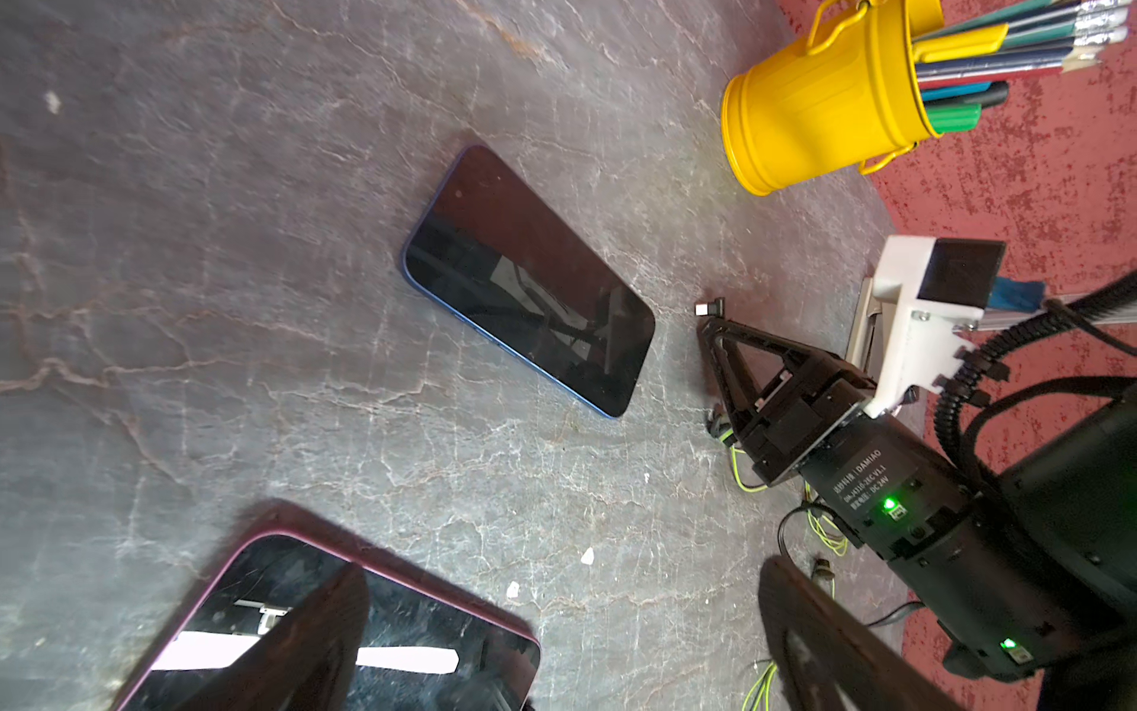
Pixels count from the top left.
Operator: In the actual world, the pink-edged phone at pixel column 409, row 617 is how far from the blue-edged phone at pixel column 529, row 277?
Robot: Estimated: 148 millimeters.
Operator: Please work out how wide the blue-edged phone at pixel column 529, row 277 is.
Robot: Approximately 71 millimeters.
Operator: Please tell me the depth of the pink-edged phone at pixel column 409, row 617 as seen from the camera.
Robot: 163 millimeters, roughly.
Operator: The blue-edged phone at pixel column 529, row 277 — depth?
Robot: 198 millimeters from the camera.
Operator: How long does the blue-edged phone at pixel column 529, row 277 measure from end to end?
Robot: It measures roughly 145 millimeters.
